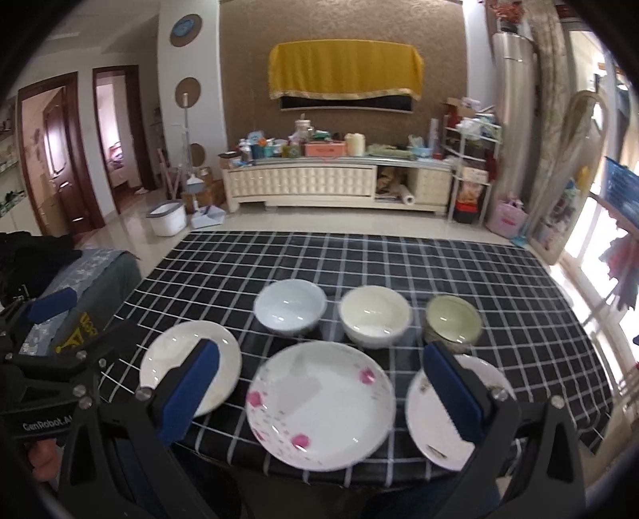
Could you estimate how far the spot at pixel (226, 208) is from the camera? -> approx. 193 cm
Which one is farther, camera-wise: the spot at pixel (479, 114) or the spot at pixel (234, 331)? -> the spot at pixel (479, 114)
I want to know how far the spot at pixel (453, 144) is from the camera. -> approx. 147 cm
